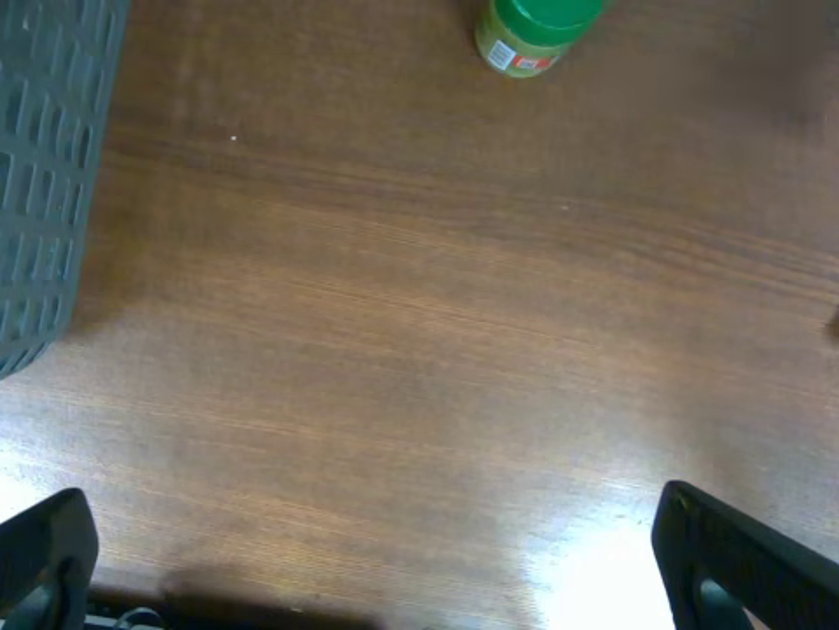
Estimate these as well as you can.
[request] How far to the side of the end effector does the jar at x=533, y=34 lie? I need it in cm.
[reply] 9.4 centimetres right.
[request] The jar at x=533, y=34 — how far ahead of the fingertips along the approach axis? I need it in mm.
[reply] About 317 millimetres.
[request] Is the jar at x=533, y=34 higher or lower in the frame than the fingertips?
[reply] Higher.
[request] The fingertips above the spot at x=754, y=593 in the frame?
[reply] Yes.
